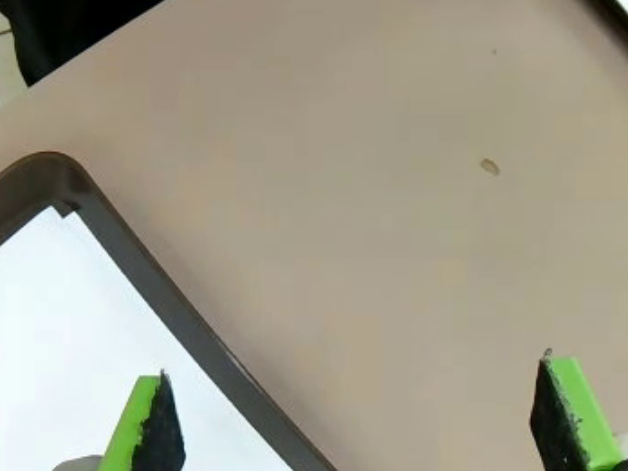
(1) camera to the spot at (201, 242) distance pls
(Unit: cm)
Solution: It's 40.7 centimetres away.
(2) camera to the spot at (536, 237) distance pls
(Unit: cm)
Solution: It's 46.4 centimetres away.
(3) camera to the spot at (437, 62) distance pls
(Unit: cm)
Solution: It's 47.5 centimetres away.
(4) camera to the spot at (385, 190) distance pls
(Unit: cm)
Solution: It's 44.3 centimetres away.
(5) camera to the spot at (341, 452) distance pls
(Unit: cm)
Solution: It's 40.0 centimetres away.
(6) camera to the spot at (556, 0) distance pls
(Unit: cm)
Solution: It's 52.0 centimetres away.
